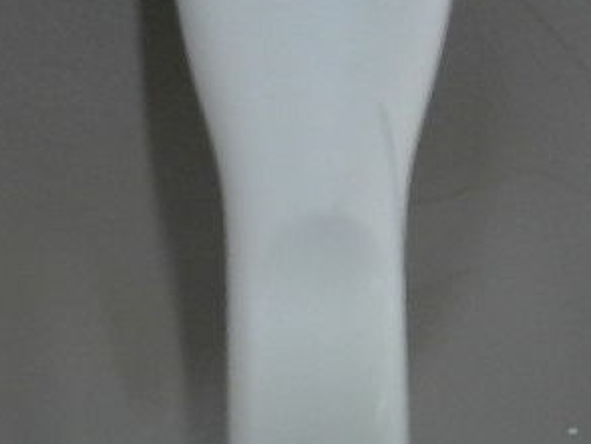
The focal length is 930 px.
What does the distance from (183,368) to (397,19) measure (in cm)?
8.4

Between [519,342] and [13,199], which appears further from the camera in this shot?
[519,342]

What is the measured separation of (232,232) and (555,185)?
76 millimetres

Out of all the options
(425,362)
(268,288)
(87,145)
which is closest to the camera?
(268,288)

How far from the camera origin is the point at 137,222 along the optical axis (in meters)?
0.179

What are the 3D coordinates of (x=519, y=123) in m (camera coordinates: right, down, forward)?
(0.043, -0.019, 0.184)

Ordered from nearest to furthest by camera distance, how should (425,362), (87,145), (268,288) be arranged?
(268,288)
(87,145)
(425,362)

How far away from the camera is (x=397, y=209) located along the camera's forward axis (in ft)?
0.490

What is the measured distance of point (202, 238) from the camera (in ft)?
0.596

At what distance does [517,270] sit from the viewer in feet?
0.632

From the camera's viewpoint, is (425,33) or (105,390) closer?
(425,33)

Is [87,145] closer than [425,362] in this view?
Yes

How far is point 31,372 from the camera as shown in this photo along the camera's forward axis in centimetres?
18.4

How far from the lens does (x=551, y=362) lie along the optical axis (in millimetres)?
199

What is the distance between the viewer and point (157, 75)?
0.565 ft

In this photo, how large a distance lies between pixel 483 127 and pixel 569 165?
0.020m

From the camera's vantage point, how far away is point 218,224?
0.181m

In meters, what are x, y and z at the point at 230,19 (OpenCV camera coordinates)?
(-0.010, -0.032, 0.145)

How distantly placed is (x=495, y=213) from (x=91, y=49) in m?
0.085

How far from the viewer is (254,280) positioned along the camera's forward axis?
0.142 meters

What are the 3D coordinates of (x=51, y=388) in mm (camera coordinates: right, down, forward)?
(-50, 34, 186)

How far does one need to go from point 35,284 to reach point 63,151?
0.027 metres
